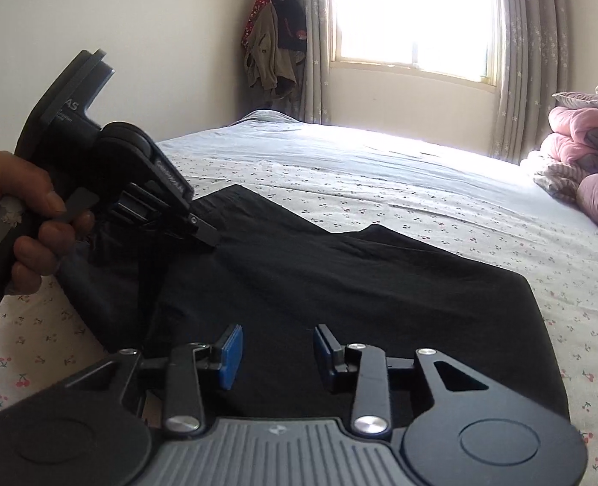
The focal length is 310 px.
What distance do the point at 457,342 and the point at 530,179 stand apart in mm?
1182

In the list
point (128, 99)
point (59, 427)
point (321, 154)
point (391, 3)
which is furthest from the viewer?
point (391, 3)

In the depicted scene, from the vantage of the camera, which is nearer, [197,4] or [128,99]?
[128,99]

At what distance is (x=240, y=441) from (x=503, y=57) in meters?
2.617

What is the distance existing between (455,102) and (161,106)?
6.844 ft

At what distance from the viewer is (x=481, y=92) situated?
196.2cm

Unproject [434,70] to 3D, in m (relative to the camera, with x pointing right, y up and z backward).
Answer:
(1.081, 1.359, -2.083)

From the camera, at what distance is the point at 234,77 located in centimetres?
220.7

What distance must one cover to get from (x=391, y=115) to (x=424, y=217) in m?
2.102

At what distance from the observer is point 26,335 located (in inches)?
8.64

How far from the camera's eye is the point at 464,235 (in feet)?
1.519

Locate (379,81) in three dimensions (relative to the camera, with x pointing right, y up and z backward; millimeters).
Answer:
(645, 1274, -2238)

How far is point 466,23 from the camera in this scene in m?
1.867

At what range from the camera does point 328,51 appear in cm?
218.8

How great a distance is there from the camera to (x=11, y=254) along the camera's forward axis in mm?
153

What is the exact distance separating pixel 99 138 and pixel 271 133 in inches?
44.75

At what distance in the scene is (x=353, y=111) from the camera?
2395mm

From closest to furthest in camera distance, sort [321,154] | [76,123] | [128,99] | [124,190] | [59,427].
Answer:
[59,427] → [76,123] → [124,190] → [321,154] → [128,99]

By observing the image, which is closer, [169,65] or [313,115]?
[169,65]

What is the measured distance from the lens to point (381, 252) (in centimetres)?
34.9

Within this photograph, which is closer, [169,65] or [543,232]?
[543,232]

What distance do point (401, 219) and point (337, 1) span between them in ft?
8.249

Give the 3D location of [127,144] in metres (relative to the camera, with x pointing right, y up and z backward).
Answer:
(-0.115, 0.068, -0.186)
